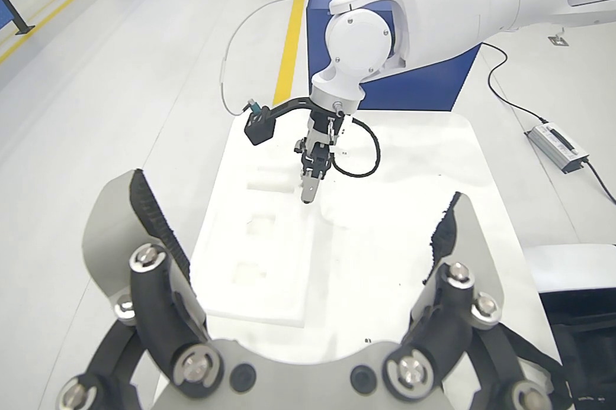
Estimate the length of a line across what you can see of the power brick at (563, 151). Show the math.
Real size ≈ 29.1 cm
Edges: (536, 125), (581, 168)
Size in pixels = √((581 − 536)² + (168 − 125)²) = 62 px
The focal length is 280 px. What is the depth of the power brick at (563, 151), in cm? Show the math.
Distance = focal length × real size ÷ size in pixels = 280 × 29.1 ÷ 62 = 131.4 cm
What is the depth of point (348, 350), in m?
0.421
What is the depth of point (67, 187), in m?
1.375
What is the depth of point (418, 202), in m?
0.570
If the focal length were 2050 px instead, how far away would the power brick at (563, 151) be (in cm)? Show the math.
Distance = focal length × real size ÷ size in pixels = 2050 × 29.1 ÷ 62 = 962.2 cm
